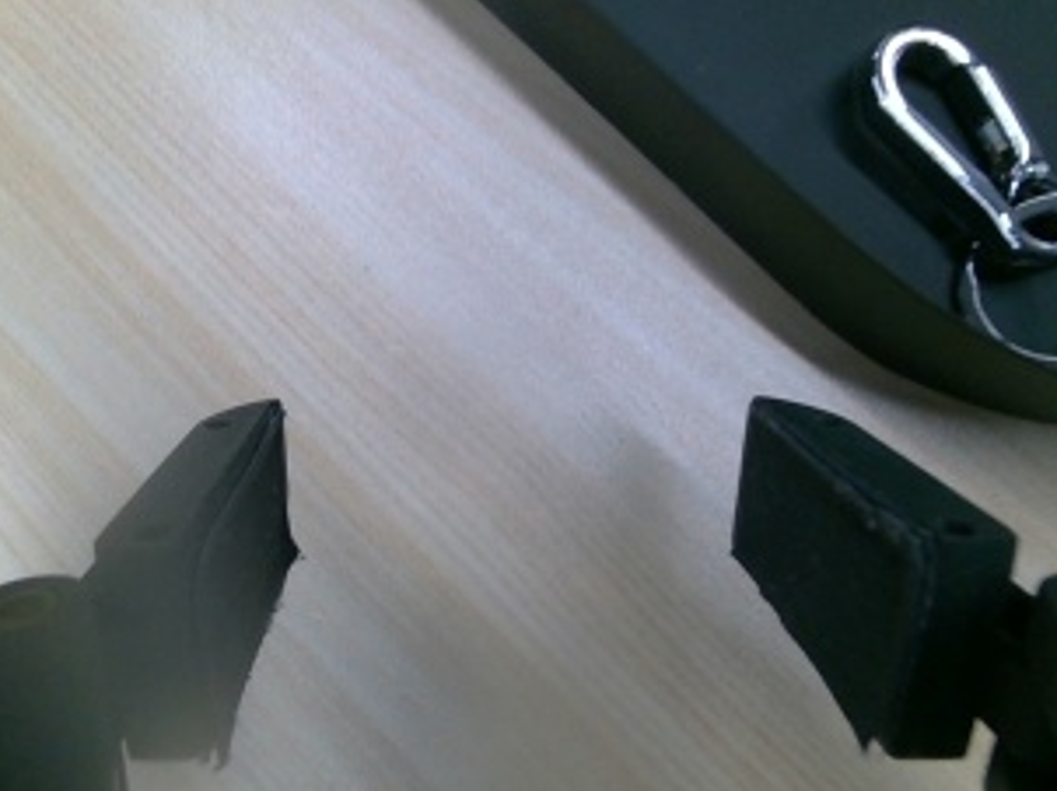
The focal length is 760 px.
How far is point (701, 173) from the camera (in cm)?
13.3
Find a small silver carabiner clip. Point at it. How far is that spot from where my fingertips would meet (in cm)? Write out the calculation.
Where the fingertips would meet: pixel (506, 464), depth ≈ 11.2 cm
Small silver carabiner clip: pixel (918, 50), depth ≈ 13.3 cm
Forward = object depth − fingertip depth = 13.3 − 11.2 = 2.1 cm
Right of the fingertips ≈ 7.5 cm
Down from the fingertips ≈ -7.2 cm
Distance = √(forward² + right² + down²) = √(2.1² + 7.5² + (-7.2)²) = 10.6 cm
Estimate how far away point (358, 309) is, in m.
0.143
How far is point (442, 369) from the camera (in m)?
0.141
